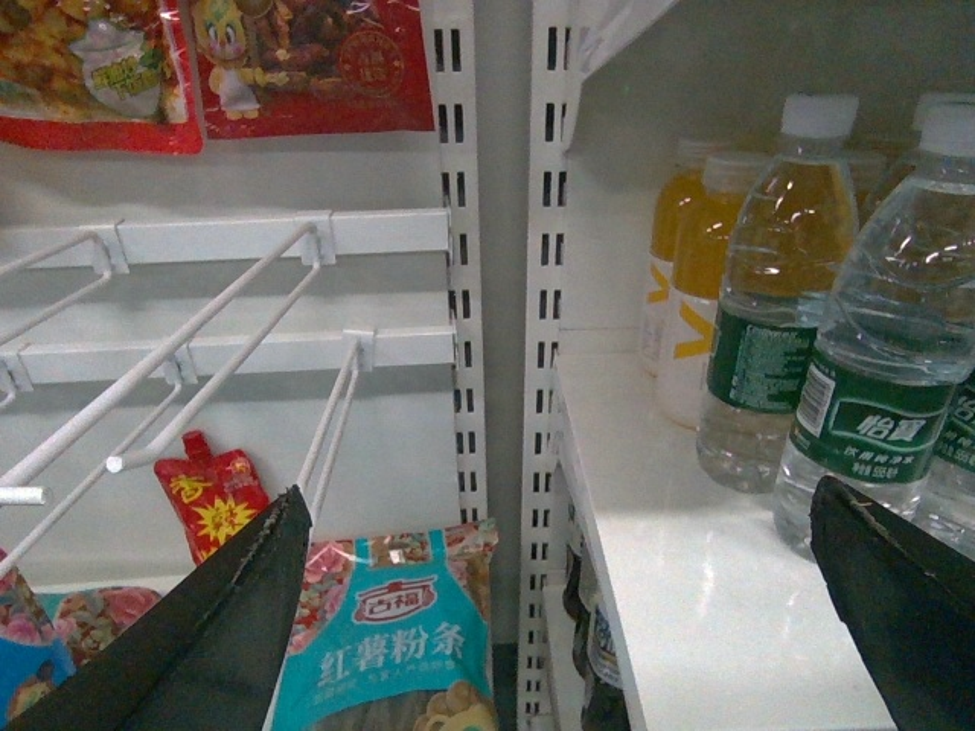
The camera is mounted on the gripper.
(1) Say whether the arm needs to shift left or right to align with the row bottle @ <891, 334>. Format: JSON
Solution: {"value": "right"}
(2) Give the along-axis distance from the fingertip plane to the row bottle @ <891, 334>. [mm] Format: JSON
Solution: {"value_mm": 159}
